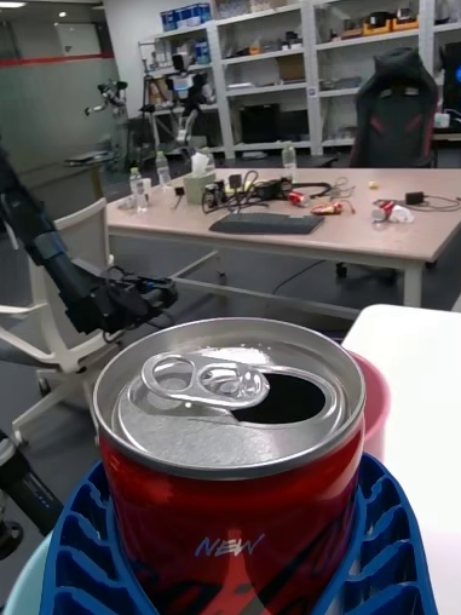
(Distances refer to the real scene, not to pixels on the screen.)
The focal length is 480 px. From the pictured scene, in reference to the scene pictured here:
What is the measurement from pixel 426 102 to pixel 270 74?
4470mm

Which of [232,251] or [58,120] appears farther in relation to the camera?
[58,120]

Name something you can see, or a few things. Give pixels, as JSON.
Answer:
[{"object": "can", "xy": [229, 480]}]

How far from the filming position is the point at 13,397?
2.403 metres

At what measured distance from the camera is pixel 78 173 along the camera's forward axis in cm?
721.2

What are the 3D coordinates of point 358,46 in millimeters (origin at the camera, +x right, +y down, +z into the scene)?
(1655, -3368, 6009)

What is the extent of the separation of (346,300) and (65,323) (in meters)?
1.581

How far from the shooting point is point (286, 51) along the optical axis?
633.2cm

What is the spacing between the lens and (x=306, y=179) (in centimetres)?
239.3

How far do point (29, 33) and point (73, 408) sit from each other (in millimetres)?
6472

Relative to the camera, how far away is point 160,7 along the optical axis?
22.931 ft

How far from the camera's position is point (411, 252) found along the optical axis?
141.6cm

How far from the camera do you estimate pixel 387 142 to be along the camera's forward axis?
2.918 meters

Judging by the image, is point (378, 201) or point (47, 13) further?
point (47, 13)

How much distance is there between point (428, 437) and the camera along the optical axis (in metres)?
0.632

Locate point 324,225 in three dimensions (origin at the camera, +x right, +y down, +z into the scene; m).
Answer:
(0.351, -0.304, 1.755)

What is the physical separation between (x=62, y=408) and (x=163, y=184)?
1335mm

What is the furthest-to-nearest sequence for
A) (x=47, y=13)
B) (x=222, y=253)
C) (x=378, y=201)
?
1. (x=47, y=13)
2. (x=222, y=253)
3. (x=378, y=201)
